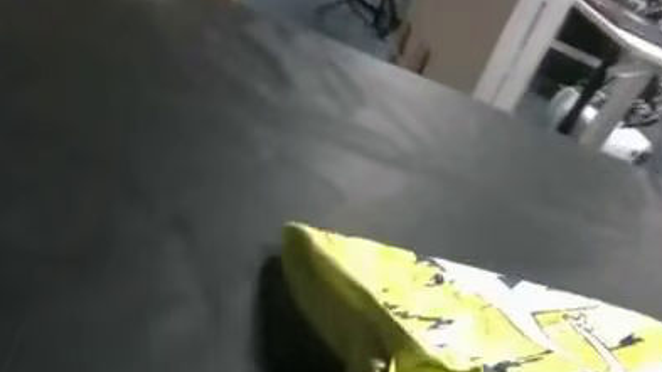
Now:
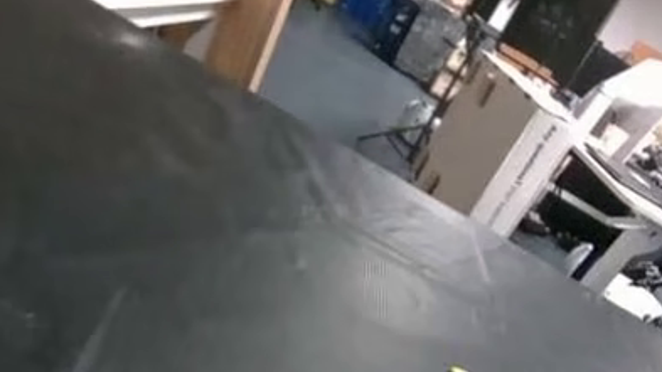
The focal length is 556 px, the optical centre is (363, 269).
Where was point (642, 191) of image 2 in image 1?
[641, 31]
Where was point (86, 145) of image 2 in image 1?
[194, 142]
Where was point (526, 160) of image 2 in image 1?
[529, 23]
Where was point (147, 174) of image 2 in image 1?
[259, 160]
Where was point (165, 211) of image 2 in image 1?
[296, 199]
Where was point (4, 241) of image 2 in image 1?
[199, 282]
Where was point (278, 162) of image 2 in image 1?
[349, 105]
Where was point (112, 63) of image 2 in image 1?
[154, 26]
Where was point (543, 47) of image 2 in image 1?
out of view
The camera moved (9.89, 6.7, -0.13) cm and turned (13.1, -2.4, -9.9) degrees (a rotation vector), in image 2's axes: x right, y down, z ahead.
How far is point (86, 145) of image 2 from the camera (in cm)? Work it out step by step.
Match in image 1: (194, 142)
Lens distortion: small
With the camera's turn undone = (194, 142) rotated by (-13.1, 2.4, 9.9) degrees = (236, 247)
Shift in x = 236 - 86 = 150 px
Pixels from centre = 236 - 363 = -127 px
Depth = (focal length * move right - pixels from centre * move ahead) / shift = (556 * 9.89 - (-127) * (-0.13)) / 150 = (5498.84 - 16.51) / 150 = 5482.33 / 150 = 36.5 cm
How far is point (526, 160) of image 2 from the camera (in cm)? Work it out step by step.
Match in image 1: (529, 23)
Lens distortion: small
With the camera's turn undone = (529, 23) rotated by (-13.1, 2.4, 9.9) degrees = (571, 192)
Shift in x = 571 - 526 = 45 px
Pixels from centre = 571 - 363 = 208 px
Depth = (focal length * move right - pixels from centre * move ahead) / shift = (556 * 9.89 - 208 * (-0.13)) / 45 = (5498.84 - (-27.04)) / 45 = 5525.88 / 45 = 122.8 cm
